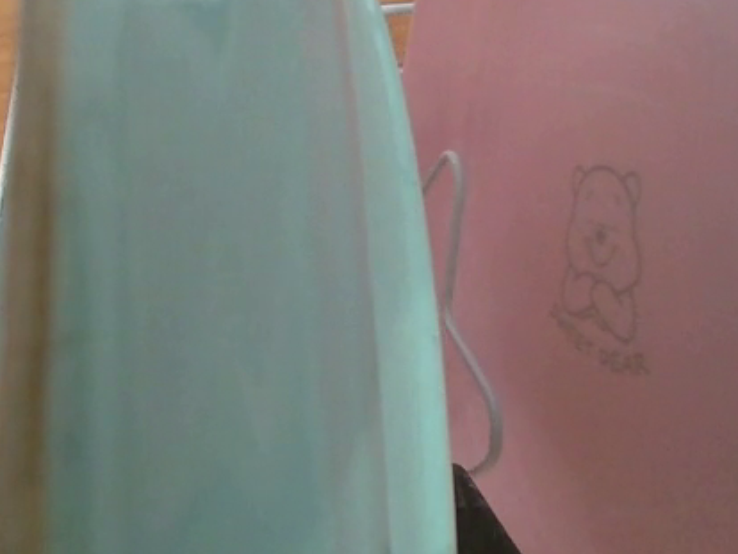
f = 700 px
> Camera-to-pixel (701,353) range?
0.125 m.
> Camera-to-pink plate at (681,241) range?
0.127 m.
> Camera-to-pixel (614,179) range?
0.144 m.
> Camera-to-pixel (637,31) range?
0.133 m.
